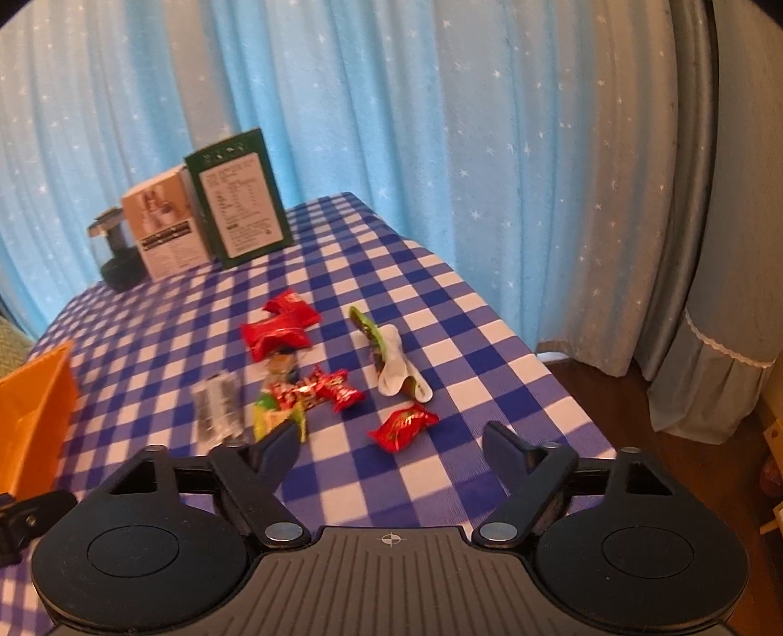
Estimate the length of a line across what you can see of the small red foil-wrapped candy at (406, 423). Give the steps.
True size ≈ 4.0 cm
Endpoints: (379, 445), (425, 409)
Size in the image = sqrt((425 - 379)^2 + (445 - 409)^2) = 58 px
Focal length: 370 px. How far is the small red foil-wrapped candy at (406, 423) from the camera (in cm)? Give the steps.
Distance = focal length * true size / size in the image = 370 * 4.0 / 58 = 25.5 cm
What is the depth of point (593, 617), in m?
0.034
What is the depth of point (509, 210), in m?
0.845
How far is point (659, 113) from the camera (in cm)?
61.2
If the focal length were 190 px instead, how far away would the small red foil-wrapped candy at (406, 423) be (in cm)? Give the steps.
Distance = focal length * true size / size in the image = 190 * 4.0 / 58 = 13.1 cm
